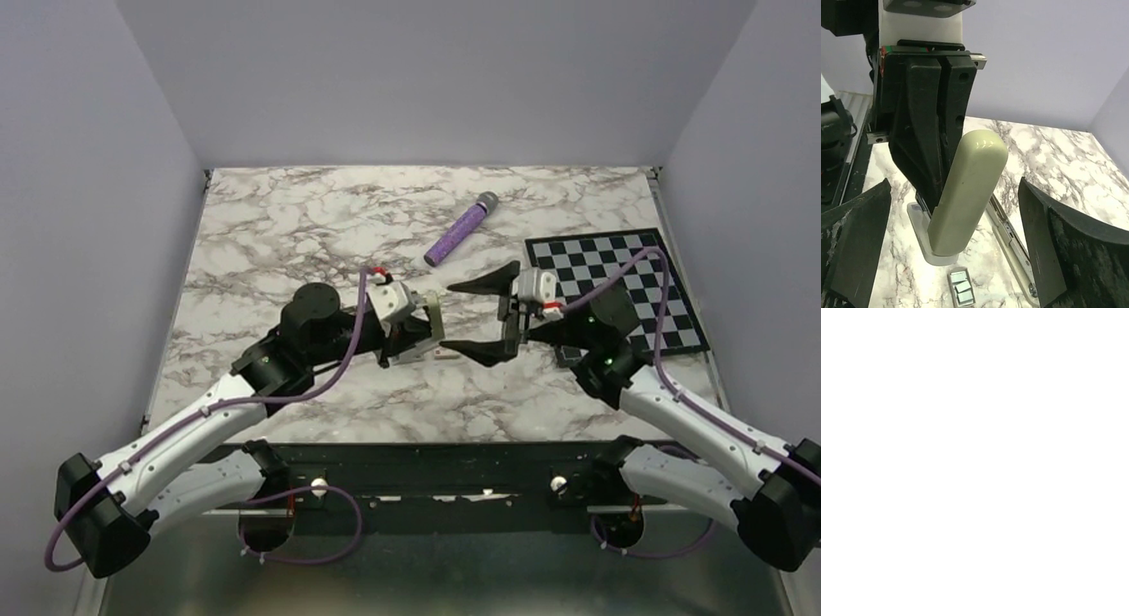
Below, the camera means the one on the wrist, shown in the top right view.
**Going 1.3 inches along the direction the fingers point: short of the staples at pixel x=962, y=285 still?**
no

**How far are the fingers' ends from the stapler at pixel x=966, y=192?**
0.010 metres from the fingertips.

